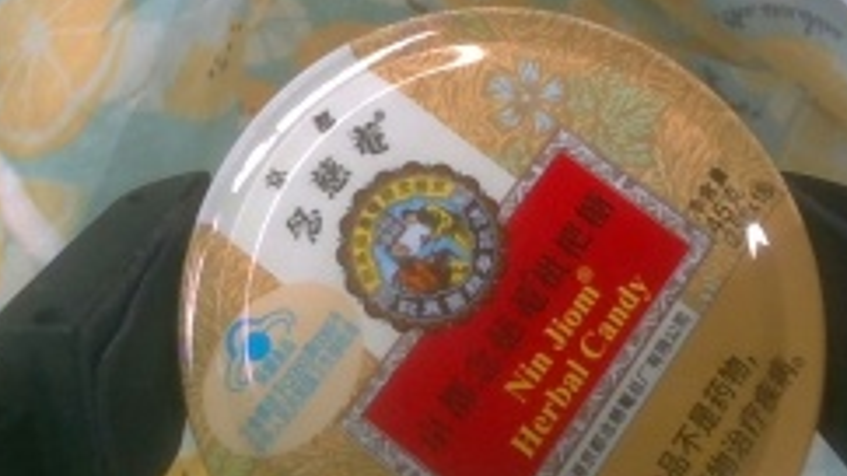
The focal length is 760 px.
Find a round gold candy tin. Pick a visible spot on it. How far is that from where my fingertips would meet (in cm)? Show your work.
Where the fingertips would meet: at (478, 222), depth ≈ 11.4 cm
Round gold candy tin: at (502, 323), depth ≈ 7.5 cm
Ahead = object depth - fingertip depth = 7.5 - 11.4 = -3.9 cm
Right of the fingertips ≈ -0.1 cm
Down from the fingertips ≈ 0.7 cm
Total distance = sqrt(ahead^2 + right^2 + down^2) = sqrt((-3.9)^2 + (-0.1)^2 + 0.7^2) = 4.0 cm
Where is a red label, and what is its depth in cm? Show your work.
Position in the image: (481, 397)
Opposite edges: (434, 472), (636, 204)
Size in pixels = sqrt((636 - 434)^2 + (472 - 204)^2) = 336 px
Physical size ≈ 3.3 cm
Depth = focal length * physical size / size in pixels = 760 * 3.3 / 336 = 7.5 cm
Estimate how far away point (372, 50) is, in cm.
7.7
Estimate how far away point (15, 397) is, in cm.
6.4
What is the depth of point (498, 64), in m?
0.077
